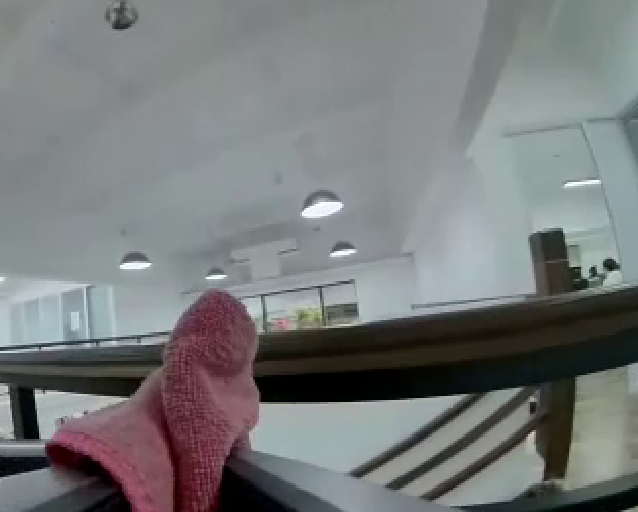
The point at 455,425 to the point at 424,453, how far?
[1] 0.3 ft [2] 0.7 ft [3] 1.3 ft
2
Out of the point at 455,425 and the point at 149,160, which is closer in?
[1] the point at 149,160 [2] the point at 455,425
2
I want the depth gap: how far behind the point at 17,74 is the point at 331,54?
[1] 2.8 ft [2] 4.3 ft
2
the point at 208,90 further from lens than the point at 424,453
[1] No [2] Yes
2
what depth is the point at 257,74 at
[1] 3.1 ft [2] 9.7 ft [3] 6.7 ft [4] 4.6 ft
2
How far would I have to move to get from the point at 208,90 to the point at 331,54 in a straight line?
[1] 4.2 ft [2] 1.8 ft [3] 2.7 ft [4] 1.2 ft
1
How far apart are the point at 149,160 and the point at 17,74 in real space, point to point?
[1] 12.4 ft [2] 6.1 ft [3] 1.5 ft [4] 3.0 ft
2
